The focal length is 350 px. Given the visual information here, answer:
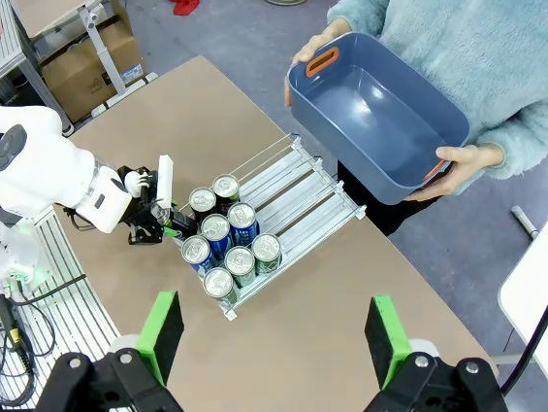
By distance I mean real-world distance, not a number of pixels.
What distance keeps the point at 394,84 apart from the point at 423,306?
0.471m

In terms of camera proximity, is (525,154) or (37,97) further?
(37,97)

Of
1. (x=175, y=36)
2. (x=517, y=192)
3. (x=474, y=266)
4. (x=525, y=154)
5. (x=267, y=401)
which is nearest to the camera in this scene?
(x=525, y=154)

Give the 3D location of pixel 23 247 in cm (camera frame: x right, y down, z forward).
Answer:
(-69.8, 11.6, 79.2)

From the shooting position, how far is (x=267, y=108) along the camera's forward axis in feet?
6.498

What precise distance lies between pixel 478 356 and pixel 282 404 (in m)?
0.455

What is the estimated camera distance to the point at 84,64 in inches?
65.42

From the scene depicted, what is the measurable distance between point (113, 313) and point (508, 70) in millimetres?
892

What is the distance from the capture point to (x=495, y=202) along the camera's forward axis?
5.915ft

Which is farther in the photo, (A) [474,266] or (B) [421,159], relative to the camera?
(A) [474,266]

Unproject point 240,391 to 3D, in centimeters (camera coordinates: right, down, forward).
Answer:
(-6.7, 37.3, 63.4)

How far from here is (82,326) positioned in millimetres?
798

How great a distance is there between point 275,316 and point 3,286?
77.5cm

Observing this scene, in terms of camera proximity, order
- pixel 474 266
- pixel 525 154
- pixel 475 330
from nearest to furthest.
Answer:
1. pixel 525 154
2. pixel 475 330
3. pixel 474 266

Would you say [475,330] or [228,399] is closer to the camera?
[228,399]

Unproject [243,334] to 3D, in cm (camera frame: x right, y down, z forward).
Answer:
(-6.1, 26.3, 67.9)

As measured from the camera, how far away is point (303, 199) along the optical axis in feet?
2.592

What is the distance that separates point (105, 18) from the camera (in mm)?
1757

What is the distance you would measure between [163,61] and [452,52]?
2.052 meters

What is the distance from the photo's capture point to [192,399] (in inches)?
24.55

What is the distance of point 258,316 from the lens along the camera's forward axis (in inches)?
27.32

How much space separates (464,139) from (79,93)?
79.41 inches

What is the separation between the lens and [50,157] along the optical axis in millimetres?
381
